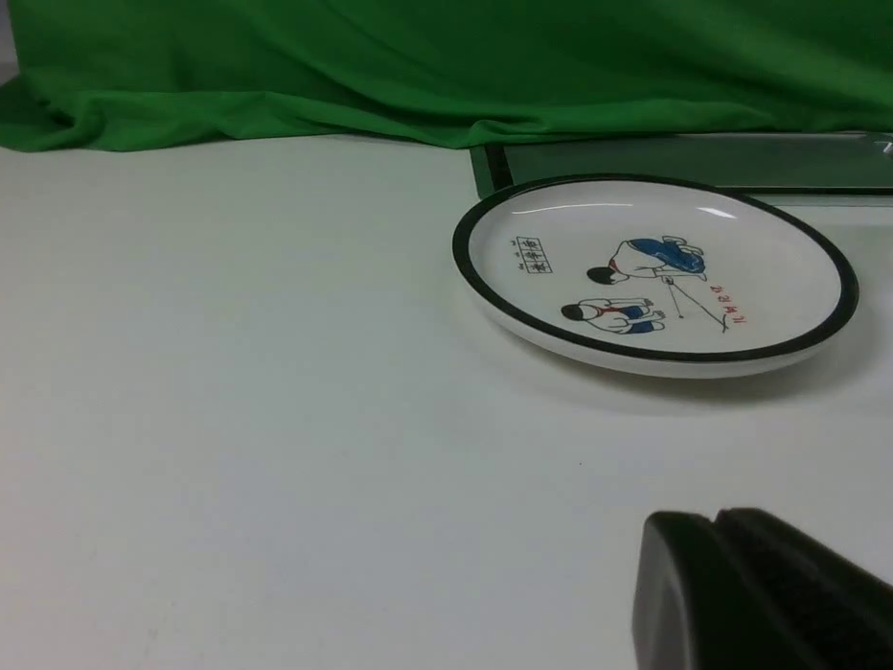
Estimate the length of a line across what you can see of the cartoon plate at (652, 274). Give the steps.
Real size: about 18.2 cm
Edge pixels: (453, 246), (856, 307)
Size in the image = sqrt((856 - 453)^2 + (307 - 246)^2) = 408 px
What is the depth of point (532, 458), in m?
0.337
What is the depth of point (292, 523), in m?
0.308
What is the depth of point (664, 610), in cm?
10.5
